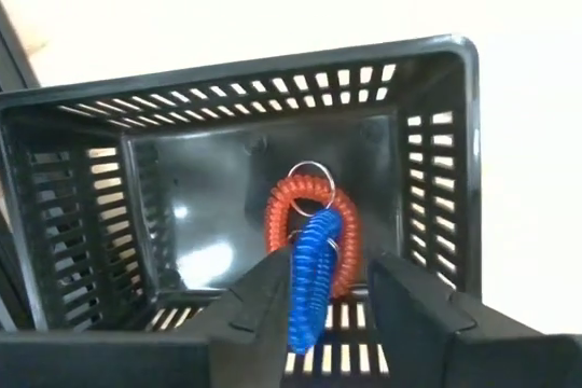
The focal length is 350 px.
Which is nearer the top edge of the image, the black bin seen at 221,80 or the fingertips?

the black bin seen at 221,80

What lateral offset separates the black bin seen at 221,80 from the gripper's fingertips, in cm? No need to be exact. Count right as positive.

-3

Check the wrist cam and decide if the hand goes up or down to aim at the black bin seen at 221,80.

up

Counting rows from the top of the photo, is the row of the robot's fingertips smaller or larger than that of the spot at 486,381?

smaller

